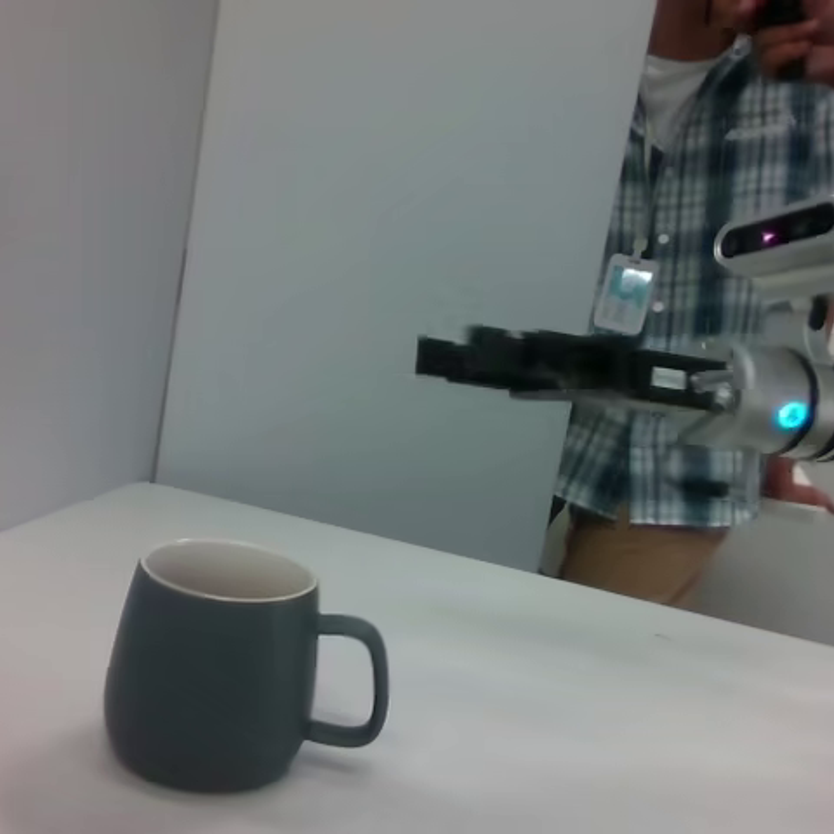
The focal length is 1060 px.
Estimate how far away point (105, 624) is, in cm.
60.2
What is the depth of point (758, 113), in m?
1.420
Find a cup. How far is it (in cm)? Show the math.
Pixel: (216, 647)
Endpoints: (227, 791), (275, 554)
Size in pixels = √((275 − 227)² + (791 − 554)²) = 242 px
Physical size ≈ 11.1 cm
Distance = focal length × physical size ÷ size in pixels = 1060 × 11.1 ÷ 242 = 48.6 cm
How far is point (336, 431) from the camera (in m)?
0.940
